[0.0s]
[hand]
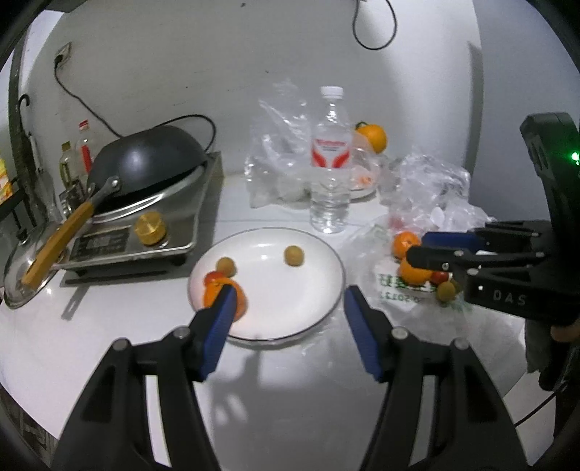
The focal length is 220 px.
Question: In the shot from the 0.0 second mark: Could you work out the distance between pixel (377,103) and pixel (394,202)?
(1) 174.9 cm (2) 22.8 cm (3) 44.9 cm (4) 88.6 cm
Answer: (3) 44.9 cm

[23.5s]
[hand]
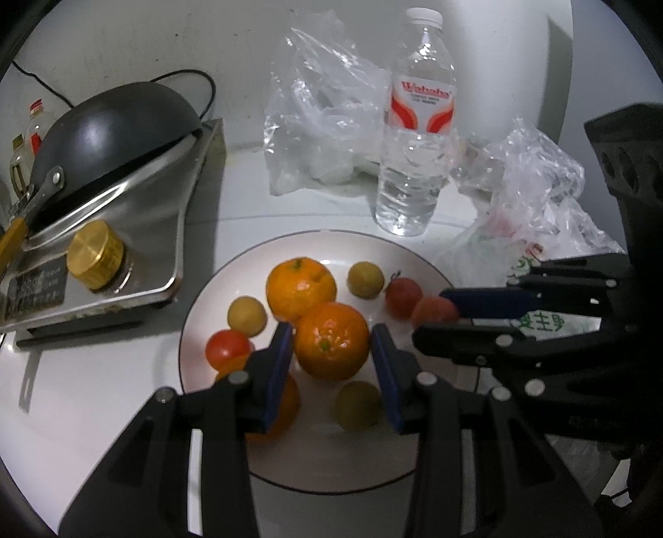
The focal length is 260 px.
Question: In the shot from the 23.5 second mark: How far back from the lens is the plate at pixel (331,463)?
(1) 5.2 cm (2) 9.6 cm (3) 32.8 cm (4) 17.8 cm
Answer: (2) 9.6 cm

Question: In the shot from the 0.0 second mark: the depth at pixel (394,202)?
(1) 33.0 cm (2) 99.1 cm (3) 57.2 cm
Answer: (1) 33.0 cm

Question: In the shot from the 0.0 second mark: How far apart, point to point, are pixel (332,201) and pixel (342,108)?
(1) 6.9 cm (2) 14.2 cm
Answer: (2) 14.2 cm

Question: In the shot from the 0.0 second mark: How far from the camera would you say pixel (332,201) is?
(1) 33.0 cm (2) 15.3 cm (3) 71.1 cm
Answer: (1) 33.0 cm

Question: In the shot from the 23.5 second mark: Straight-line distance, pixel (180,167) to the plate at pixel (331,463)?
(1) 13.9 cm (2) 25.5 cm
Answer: (2) 25.5 cm

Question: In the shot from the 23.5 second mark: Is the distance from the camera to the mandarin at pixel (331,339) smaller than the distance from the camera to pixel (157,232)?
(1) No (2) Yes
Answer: (2) Yes

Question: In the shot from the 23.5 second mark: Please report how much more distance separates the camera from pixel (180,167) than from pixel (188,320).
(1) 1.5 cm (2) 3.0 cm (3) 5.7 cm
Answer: (3) 5.7 cm

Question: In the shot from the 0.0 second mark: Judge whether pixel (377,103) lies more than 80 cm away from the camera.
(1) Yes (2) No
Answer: (2) No

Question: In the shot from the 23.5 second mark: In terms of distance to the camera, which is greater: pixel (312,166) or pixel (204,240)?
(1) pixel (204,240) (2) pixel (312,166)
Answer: (2) pixel (312,166)

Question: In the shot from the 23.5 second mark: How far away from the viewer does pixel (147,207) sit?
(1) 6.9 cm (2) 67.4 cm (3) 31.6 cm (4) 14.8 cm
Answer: (4) 14.8 cm

